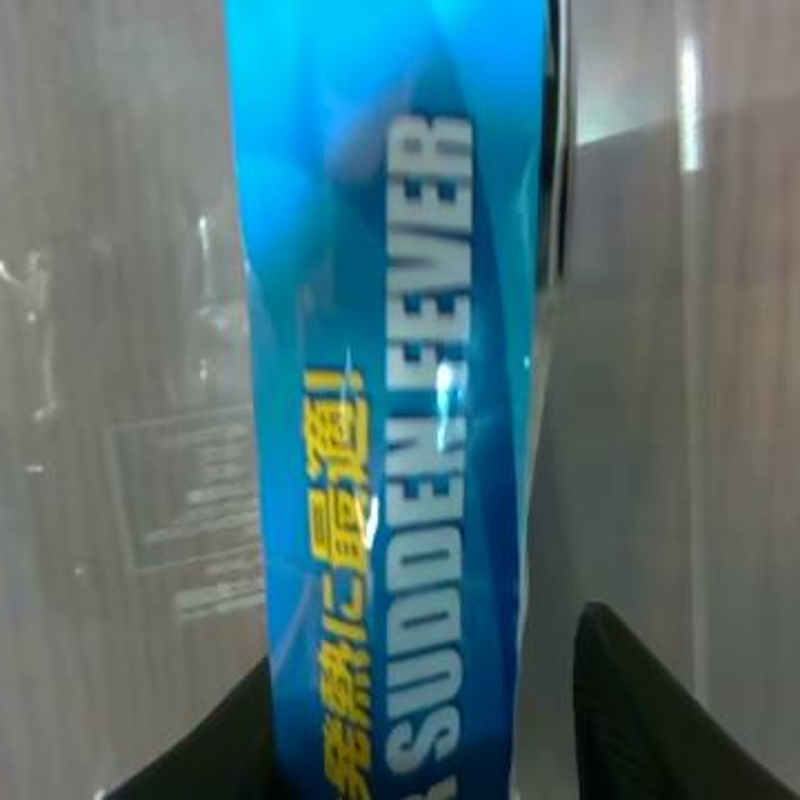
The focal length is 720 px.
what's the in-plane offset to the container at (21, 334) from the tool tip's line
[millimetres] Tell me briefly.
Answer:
The move is 79 millimetres to the left and 28 millimetres up.
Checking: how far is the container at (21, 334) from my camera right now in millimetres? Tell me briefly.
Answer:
The container at (21, 334) sits about 129 millimetres away.
